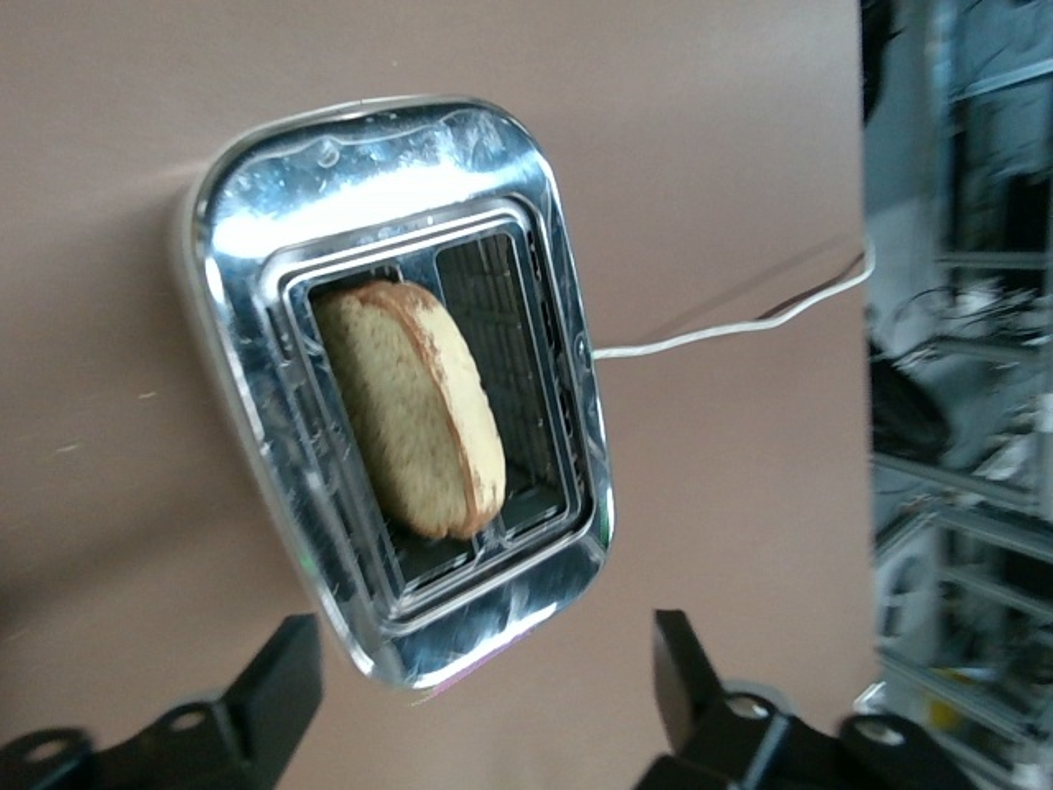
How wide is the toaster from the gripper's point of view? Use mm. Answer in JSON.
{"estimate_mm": 155}
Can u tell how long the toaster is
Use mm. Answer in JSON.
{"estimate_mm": 248}
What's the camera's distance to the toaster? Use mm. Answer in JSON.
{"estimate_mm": 239}
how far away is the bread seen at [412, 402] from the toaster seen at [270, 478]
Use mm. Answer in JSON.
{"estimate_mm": 61}
